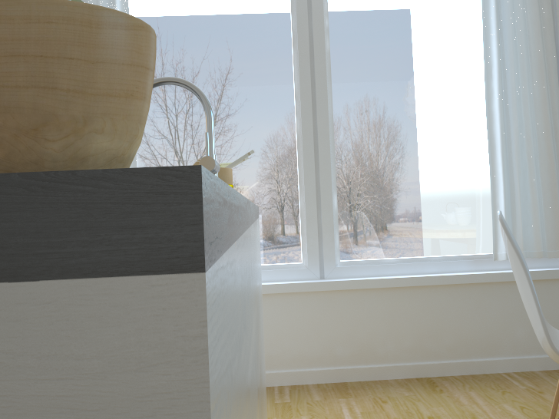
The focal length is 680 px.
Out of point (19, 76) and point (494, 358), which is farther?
point (494, 358)

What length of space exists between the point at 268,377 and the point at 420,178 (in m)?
1.37

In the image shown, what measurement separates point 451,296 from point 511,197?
628 mm

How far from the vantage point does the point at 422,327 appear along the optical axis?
12.1 feet

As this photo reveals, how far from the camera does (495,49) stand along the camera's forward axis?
12.0ft

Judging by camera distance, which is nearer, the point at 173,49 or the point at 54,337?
the point at 54,337

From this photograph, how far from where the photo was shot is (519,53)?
3.63 m

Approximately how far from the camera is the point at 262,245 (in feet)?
12.4

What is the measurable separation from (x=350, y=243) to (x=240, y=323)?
327 cm

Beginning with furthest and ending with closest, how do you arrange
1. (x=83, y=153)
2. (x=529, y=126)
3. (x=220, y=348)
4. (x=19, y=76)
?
(x=529, y=126), (x=83, y=153), (x=19, y=76), (x=220, y=348)

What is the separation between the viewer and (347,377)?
12.1 ft

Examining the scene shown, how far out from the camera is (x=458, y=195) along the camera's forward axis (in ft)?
12.5

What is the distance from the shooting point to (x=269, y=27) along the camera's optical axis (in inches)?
149

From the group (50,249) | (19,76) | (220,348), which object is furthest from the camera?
(19,76)

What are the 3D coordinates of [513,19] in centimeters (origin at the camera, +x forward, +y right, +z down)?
(362, 128, -104)

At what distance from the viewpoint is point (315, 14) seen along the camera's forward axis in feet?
12.3

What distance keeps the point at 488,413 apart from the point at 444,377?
643 millimetres

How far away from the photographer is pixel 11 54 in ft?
1.57

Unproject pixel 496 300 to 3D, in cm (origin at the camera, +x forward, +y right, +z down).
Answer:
(371, 118, 50)

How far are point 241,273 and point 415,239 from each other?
10.8ft

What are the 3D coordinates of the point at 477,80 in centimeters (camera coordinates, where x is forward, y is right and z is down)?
(380, 112, -73)

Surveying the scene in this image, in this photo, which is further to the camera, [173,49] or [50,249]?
[173,49]

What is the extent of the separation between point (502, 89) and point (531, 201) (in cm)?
63
